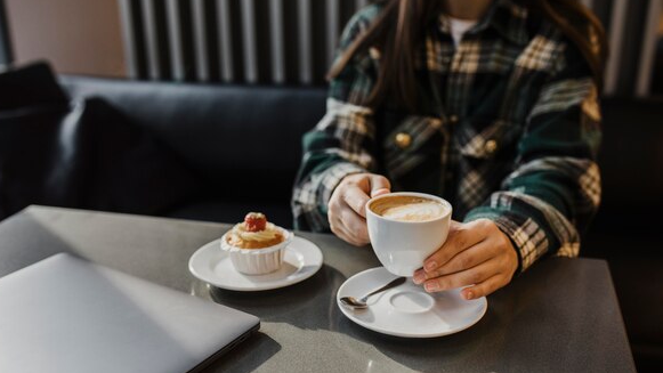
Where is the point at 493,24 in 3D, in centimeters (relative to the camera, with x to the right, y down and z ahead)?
(30, -30, 130)

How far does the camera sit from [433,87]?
1.34 metres

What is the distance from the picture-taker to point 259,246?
0.89 meters

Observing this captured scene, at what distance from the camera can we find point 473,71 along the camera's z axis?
52.2 inches

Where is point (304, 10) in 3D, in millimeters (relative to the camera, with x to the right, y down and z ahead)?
(-85, -545, 2169)

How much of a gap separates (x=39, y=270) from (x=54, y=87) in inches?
53.9

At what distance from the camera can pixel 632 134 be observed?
5.73ft

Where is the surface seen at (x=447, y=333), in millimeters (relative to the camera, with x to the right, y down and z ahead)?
(123, 156, 743)

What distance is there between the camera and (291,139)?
1.93 metres

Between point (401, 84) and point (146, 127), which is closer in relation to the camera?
point (401, 84)

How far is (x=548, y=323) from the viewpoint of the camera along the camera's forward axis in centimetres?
79

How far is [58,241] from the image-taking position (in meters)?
1.03

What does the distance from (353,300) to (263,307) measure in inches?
4.3

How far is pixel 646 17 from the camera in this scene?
1983 mm

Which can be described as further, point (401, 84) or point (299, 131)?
point (299, 131)

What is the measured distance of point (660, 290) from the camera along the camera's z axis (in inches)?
56.8

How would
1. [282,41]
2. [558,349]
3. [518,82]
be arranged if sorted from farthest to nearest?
[282,41] → [518,82] → [558,349]

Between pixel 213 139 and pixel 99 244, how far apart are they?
1.01 metres

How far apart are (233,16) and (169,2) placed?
22 centimetres

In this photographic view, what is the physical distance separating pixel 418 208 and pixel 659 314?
799mm

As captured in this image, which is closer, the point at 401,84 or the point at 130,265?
the point at 130,265

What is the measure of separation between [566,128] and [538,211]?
248 mm

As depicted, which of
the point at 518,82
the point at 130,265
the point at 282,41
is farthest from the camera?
the point at 282,41
